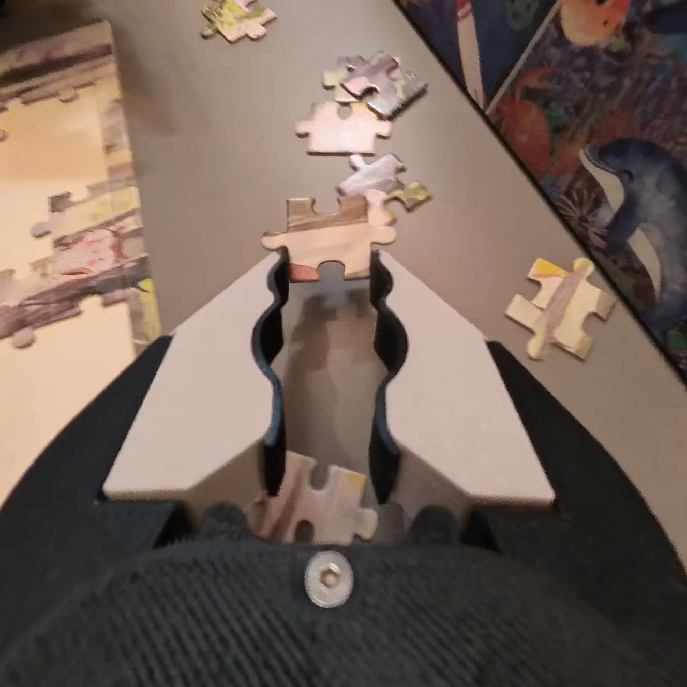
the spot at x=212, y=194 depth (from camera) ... 19.5 cm
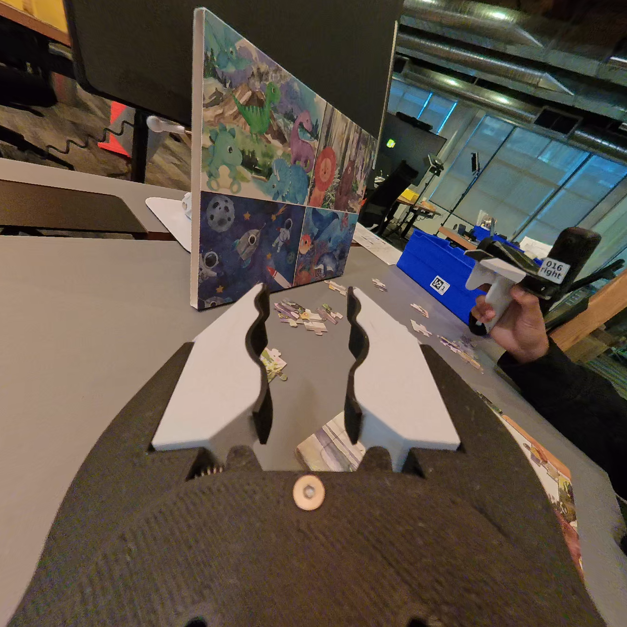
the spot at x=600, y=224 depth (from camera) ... 464.7 cm
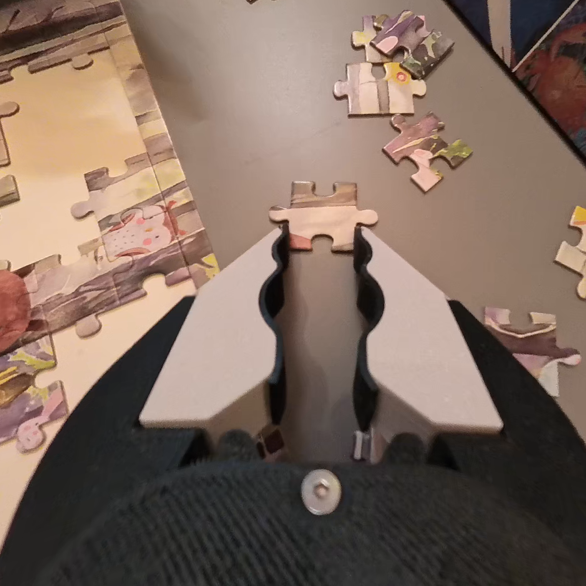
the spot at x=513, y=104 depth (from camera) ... 15.5 cm
